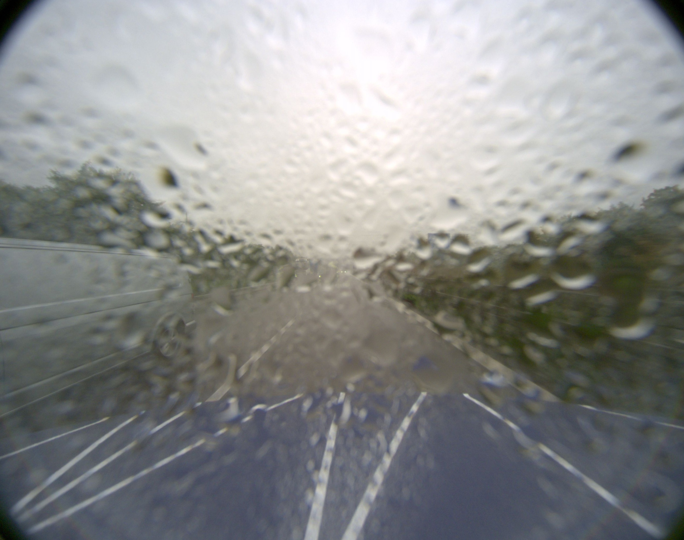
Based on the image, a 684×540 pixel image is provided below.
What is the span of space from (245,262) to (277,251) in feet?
86.7

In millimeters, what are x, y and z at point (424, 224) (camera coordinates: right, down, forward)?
(16570, -9840, 48806)

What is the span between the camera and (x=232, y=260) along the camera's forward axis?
42.1m

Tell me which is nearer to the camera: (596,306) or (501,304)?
(596,306)

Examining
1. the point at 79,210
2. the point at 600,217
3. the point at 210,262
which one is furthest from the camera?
the point at 210,262

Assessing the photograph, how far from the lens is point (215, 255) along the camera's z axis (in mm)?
37739

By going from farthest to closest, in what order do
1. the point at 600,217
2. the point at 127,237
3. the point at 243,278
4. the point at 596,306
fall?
1. the point at 243,278
2. the point at 600,217
3. the point at 127,237
4. the point at 596,306

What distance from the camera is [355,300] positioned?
1256cm

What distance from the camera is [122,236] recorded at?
22.2m

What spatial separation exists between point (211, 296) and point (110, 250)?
19.3 metres

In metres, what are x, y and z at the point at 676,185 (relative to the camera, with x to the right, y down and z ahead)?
(31.57, -8.25, 22.75)

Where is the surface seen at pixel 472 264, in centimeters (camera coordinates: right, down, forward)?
(2823, -189, 5245)

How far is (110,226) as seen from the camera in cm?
2056

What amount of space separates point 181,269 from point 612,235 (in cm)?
3736

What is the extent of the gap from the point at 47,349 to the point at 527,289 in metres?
9.65

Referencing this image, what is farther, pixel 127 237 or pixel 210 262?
pixel 210 262

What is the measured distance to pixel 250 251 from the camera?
51961 mm

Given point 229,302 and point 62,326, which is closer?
point 62,326

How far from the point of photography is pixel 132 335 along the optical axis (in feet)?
11.1

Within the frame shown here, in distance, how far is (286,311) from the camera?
10.0 meters

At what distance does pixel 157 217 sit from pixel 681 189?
172 ft

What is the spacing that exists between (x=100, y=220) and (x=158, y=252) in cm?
762

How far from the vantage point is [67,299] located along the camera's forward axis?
271cm
